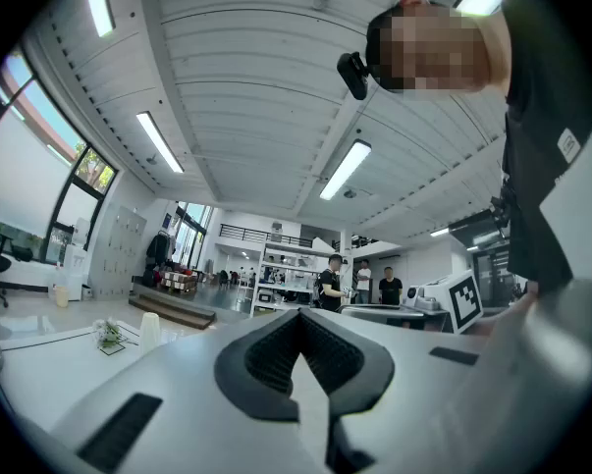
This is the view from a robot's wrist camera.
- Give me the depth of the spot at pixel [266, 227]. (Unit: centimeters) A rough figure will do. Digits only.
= 537
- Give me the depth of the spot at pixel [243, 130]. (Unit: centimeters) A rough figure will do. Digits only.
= 155
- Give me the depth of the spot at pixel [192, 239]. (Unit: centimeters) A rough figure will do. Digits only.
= 519
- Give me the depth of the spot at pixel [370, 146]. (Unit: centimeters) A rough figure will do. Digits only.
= 124
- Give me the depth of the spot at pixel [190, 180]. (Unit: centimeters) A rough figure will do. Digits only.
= 268
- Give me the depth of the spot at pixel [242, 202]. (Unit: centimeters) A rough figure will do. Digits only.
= 332
